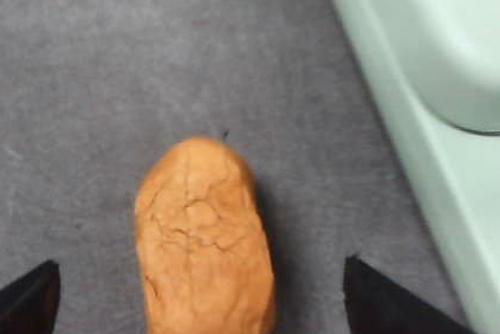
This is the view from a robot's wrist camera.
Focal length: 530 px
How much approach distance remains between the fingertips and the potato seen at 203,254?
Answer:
5.9 cm
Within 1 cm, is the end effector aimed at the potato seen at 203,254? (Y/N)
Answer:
N
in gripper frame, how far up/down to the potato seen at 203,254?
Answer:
3.1 cm down
